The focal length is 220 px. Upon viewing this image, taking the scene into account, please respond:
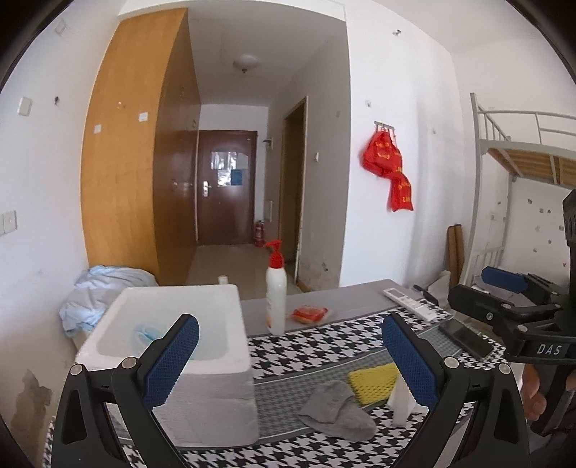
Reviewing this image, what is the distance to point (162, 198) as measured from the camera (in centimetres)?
139.2

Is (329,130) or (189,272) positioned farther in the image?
(189,272)

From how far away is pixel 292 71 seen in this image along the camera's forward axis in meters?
2.08

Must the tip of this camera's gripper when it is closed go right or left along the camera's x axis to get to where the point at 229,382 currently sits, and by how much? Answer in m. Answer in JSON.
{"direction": "left", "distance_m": 0.051}

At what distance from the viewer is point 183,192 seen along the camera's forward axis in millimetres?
2279

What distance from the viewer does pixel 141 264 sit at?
122.4 cm

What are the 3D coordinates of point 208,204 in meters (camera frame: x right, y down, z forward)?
(-1.390, -0.792, 3.561)

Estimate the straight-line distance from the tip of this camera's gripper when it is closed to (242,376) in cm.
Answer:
8.6

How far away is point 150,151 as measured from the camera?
41.60 inches

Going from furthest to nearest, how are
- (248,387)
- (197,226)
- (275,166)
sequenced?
(197,226) → (275,166) → (248,387)

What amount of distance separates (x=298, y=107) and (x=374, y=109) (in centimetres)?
108.0

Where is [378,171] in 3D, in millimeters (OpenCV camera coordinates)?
(615, -547, 1387)

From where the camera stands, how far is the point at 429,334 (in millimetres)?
424

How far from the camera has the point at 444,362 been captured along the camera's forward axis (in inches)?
2.43

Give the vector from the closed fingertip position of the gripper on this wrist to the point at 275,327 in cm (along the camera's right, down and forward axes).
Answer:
(-2.8, 12.3, 30.9)

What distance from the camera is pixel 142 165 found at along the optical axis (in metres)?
1.06

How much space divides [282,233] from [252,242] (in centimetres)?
116.1

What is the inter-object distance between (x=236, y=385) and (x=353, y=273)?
1.55 metres

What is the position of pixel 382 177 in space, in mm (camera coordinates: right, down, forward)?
(664, -524, 1428)

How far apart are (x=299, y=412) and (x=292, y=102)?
288.5 cm

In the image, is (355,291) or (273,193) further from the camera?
(273,193)

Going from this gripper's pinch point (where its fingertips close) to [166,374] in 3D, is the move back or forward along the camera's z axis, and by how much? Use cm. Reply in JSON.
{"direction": "back", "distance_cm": 6.2}

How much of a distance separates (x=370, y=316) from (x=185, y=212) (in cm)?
253.2

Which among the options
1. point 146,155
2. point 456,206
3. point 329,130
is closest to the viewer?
point 146,155

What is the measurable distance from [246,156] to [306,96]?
1.90m

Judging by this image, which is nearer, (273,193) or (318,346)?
(318,346)

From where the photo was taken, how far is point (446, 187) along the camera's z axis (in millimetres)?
1746
